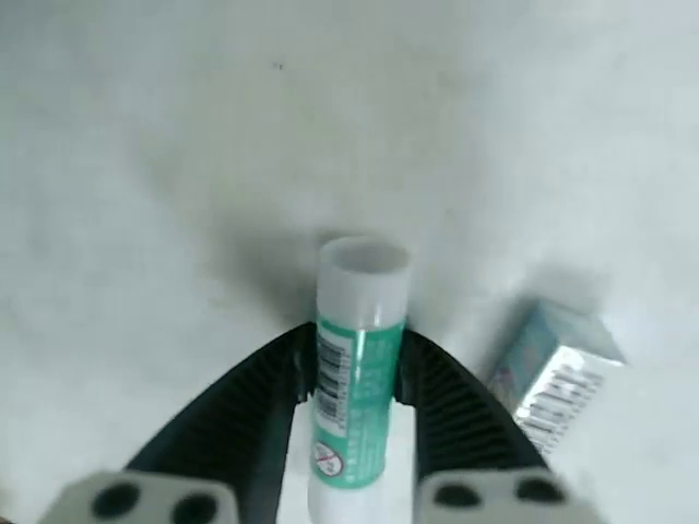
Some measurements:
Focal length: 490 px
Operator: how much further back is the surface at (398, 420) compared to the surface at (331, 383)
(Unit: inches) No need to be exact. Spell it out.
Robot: One inch
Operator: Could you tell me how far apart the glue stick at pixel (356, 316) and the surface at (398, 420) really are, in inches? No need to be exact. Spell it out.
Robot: Two inches
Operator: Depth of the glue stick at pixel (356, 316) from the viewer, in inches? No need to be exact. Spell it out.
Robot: Four inches
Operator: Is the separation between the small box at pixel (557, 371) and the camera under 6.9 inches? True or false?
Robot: True
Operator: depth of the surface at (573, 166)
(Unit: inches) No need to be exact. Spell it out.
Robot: Four inches
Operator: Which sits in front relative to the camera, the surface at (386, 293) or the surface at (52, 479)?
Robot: The surface at (386, 293)
